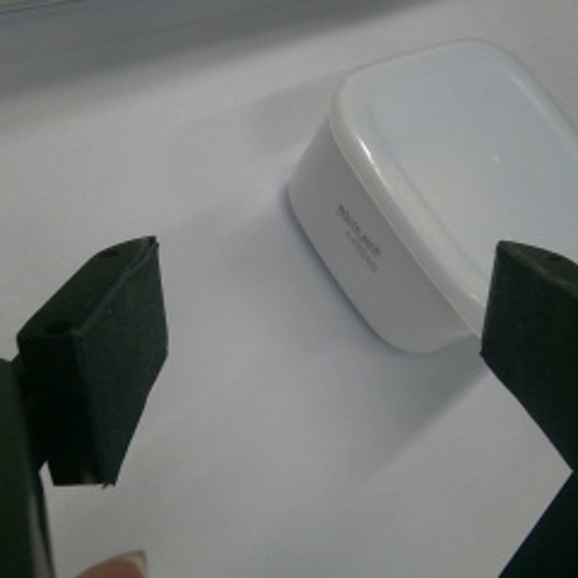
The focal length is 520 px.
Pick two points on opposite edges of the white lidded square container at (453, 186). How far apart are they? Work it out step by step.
Real size ≈ 13.0 cm
Opposite edges: (323, 264), (560, 111)
Size in pixels = √((560 − 323)² + (264 − 111)²) = 282 px
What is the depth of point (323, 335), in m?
0.221
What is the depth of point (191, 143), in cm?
23.4
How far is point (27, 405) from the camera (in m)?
0.075
